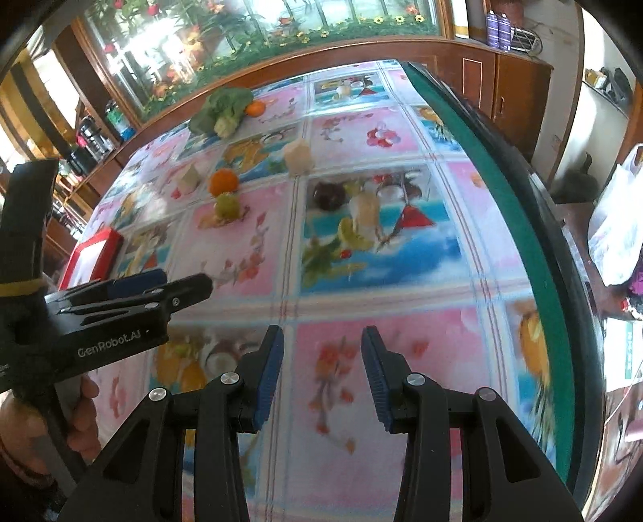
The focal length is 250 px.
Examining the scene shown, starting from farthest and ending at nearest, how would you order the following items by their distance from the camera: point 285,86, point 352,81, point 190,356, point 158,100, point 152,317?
point 158,100 → point 285,86 → point 352,81 → point 190,356 → point 152,317

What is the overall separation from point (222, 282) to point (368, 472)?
18.2cm

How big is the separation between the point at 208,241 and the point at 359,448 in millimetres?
224

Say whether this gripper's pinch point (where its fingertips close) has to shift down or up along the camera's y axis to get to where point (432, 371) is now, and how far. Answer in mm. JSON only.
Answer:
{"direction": "down", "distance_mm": 25}

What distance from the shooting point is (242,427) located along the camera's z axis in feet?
0.208

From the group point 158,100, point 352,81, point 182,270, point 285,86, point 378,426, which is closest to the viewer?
point 378,426

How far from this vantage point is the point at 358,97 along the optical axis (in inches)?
12.93

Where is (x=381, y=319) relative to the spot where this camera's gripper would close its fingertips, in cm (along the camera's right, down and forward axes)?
(3.9, -0.4, 2.3)

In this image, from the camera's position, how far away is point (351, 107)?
0.312 meters

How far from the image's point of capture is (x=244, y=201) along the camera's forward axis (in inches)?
9.81

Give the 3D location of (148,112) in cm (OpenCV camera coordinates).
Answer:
(-101.6, -93.0, 98.7)

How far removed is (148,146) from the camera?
1.699 ft

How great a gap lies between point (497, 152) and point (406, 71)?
31.8cm

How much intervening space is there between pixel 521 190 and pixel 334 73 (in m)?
0.400

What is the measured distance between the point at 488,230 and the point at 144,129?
1.671 m

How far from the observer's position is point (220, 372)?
160 millimetres

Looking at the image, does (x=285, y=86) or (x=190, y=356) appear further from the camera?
(x=285, y=86)

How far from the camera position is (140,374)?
175 millimetres

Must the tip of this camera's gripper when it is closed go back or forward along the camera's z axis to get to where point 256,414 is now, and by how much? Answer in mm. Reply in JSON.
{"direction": "back", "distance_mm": 63}

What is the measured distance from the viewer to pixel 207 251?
0.226 metres

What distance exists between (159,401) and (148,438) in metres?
0.016

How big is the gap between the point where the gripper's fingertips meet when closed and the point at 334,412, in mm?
50

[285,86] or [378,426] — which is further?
[285,86]

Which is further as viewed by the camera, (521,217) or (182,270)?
(182,270)

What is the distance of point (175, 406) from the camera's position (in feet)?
0.208

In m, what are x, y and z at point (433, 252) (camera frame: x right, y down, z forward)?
(0.083, -0.011, 0.166)

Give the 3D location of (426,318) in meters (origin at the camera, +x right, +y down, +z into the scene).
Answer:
(0.068, 0.032, 0.145)
